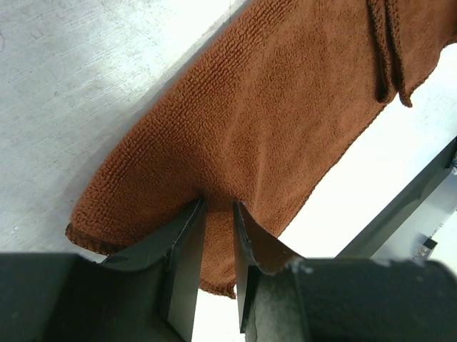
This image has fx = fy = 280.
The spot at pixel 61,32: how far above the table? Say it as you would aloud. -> zero inches
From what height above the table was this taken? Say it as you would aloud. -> four inches
